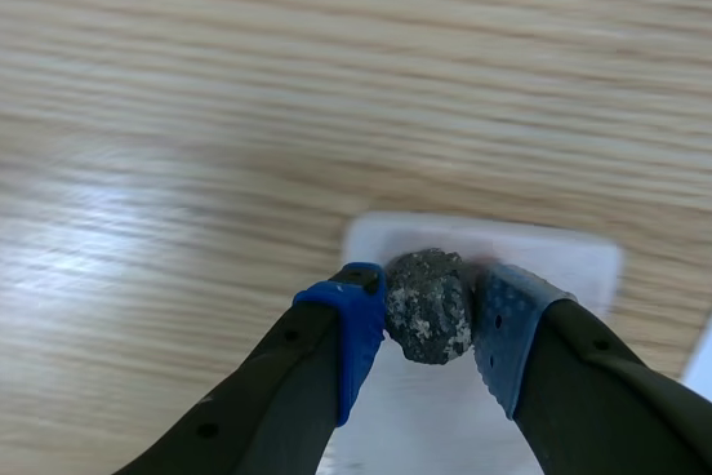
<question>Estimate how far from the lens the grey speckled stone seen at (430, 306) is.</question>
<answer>0.13 m</answer>
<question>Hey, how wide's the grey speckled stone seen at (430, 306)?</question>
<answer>0.02 m</answer>
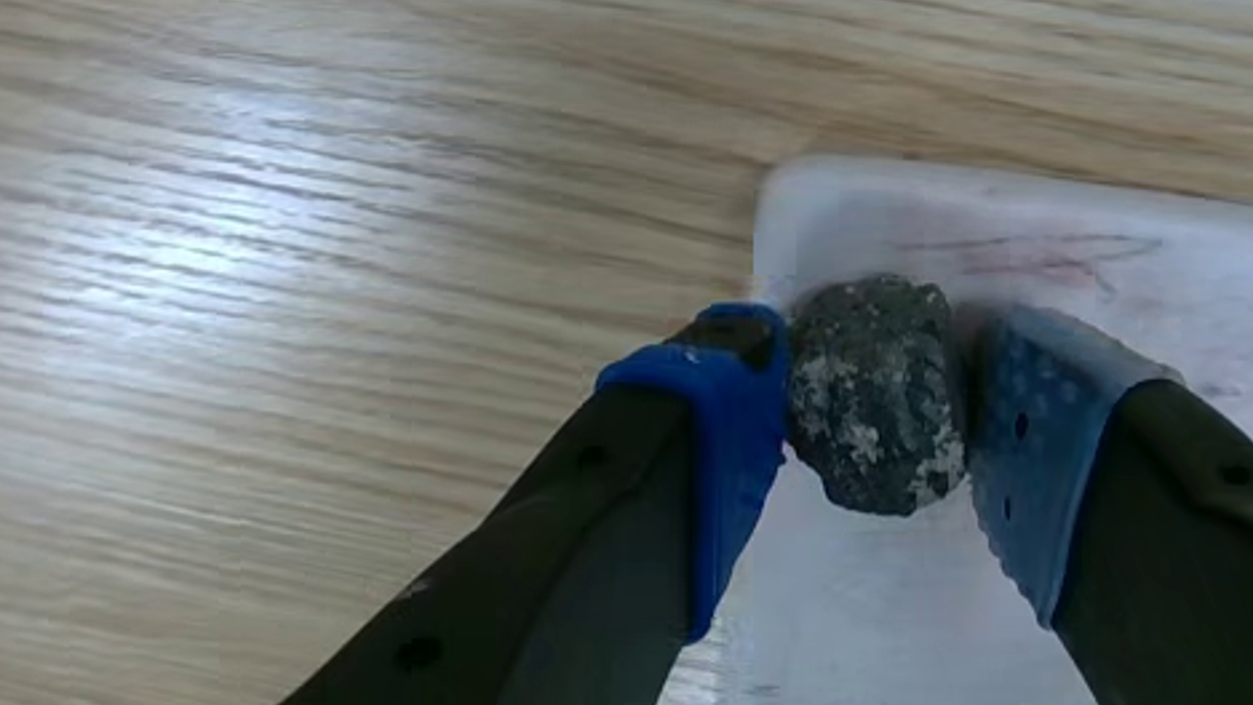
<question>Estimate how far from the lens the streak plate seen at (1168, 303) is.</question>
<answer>0.12 m</answer>
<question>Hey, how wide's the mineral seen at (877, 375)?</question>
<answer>0.02 m</answer>
